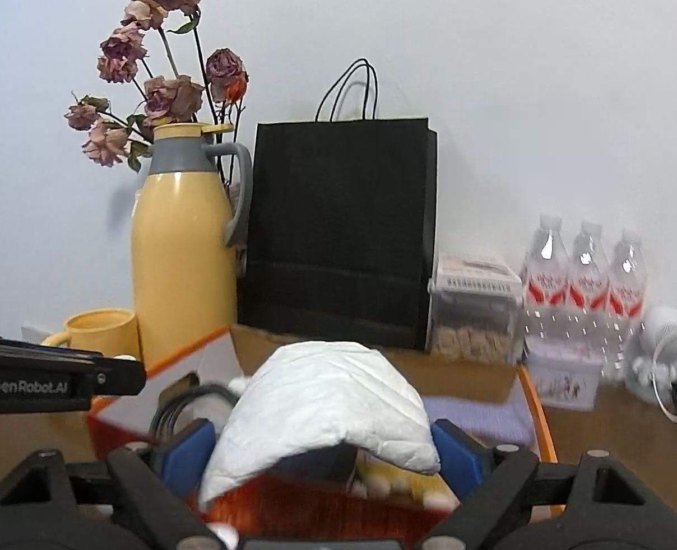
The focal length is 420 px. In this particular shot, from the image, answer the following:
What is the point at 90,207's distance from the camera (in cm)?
85.4

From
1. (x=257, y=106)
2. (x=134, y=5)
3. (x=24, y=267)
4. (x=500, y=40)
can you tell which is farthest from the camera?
(x=24, y=267)

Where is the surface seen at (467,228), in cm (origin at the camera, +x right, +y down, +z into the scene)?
(18.7, -7.1, 58.6)

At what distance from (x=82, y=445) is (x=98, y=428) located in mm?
110

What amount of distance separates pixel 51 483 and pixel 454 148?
604 millimetres

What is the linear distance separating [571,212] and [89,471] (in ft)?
2.011

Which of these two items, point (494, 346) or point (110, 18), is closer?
point (494, 346)

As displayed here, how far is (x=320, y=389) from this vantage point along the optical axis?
12.3 centimetres

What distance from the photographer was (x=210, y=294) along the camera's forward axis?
48.6cm

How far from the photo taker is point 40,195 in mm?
930

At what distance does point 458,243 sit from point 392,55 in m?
0.308

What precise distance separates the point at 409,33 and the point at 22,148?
3.643 ft

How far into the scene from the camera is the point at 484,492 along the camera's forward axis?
0.069 metres

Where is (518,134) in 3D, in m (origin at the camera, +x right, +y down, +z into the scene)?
(0.256, -0.208, 0.537)

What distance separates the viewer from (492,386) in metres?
0.388

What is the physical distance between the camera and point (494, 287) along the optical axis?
43.3 cm

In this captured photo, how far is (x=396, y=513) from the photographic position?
0.190 metres

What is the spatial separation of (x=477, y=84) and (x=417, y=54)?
0.101 m

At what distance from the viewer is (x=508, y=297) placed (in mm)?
436

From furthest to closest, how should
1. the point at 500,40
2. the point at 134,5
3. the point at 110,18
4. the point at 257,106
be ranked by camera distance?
the point at 110,18 → the point at 257,106 → the point at 500,40 → the point at 134,5

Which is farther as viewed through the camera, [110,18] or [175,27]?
[110,18]

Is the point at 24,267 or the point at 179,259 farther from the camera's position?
the point at 24,267

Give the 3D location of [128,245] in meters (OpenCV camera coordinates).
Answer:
(-0.453, -0.075, 0.823)
